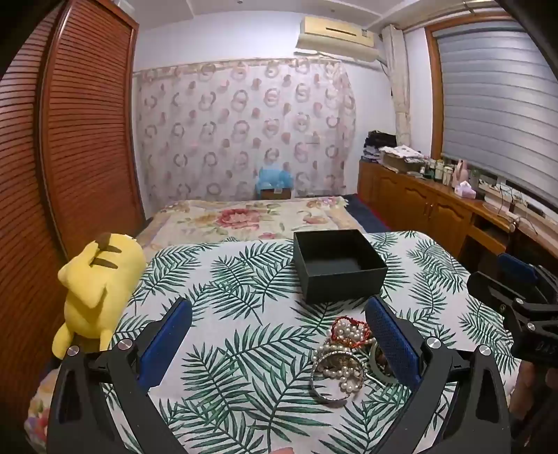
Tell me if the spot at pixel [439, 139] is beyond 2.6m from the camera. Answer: No
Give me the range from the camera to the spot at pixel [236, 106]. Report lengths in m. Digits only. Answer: 1.814
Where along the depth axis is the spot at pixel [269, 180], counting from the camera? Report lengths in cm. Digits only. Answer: 214.7
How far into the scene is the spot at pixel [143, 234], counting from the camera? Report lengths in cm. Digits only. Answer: 103.2
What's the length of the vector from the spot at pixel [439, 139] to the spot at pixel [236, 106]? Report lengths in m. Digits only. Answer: 1.997
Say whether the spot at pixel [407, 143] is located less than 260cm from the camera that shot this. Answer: Yes
